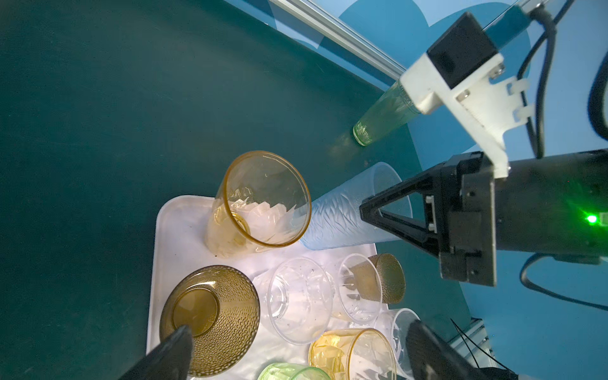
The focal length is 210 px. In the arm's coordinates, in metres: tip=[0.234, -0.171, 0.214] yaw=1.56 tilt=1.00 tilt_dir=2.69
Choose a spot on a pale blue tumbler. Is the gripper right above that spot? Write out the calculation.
Pale blue tumbler: pixel (336, 227)
Spot straight below the gripper: (204, 317)
Offset right in the picture ≈ 0.122 m
Offset up in the picture ≈ 0.093 m
Picture right, in the arm's axes = (cos(yaw), sin(yaw)) = (cos(1.56), sin(1.56)) = (0.011, 1.000)
Picture up, in the arm's axes = (-sin(yaw), cos(yaw)) = (-1.000, 0.011)
Move = offset right × picture right + offset up × picture up = 0.122 × (0.011, 1.000) + 0.093 × (-1.000, 0.011) = (-0.092, 0.123) m
Goal = tip + move = (0.234, -0.171) + (-0.092, 0.123) = (0.142, -0.048) m
Distance to move = √((-0.092)² + 0.123²) = 0.154 m
Lined up (within 0.02 m)? 0.154 ≥ 0.02, so no
